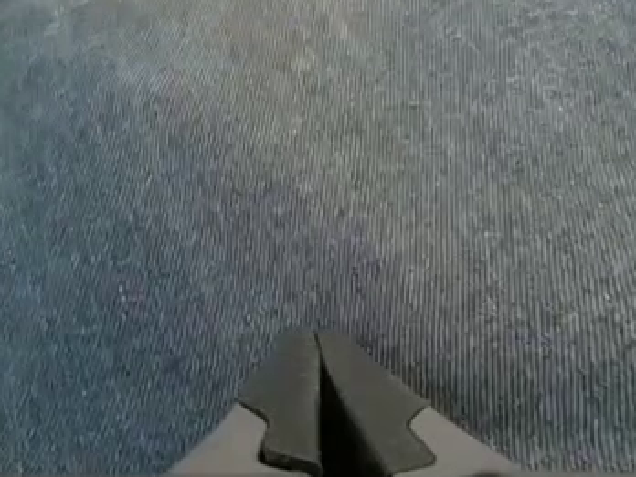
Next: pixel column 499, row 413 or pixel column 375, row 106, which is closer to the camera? pixel column 499, row 413
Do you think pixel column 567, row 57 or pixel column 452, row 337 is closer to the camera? pixel column 452, row 337
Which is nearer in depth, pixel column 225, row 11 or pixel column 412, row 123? pixel column 412, row 123
